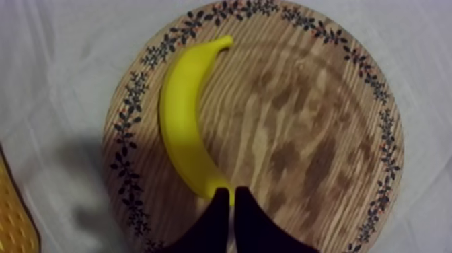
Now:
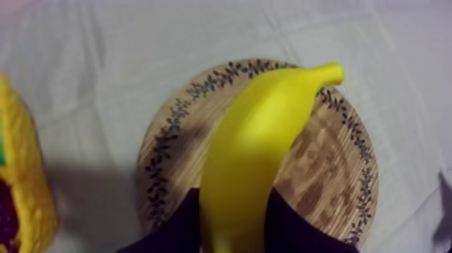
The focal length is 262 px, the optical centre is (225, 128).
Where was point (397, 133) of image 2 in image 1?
[412, 61]
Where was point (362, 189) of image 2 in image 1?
[383, 137]
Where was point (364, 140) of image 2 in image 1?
[376, 76]
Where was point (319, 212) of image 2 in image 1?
[336, 175]
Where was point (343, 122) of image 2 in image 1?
[346, 57]
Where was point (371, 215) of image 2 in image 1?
[399, 167]
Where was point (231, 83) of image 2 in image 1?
[193, 37]
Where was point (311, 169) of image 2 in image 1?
[316, 124]
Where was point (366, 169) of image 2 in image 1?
[384, 111]
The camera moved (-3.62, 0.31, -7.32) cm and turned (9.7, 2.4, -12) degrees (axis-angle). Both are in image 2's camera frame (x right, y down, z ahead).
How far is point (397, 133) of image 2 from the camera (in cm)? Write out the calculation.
In image 1: (412, 61)
Lens distortion: too large to triangulate
Depth ≈ 38.0 cm
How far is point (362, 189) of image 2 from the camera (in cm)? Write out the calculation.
In image 1: (383, 137)
Lens distortion: too large to triangulate
Depth ≈ 34.2 cm
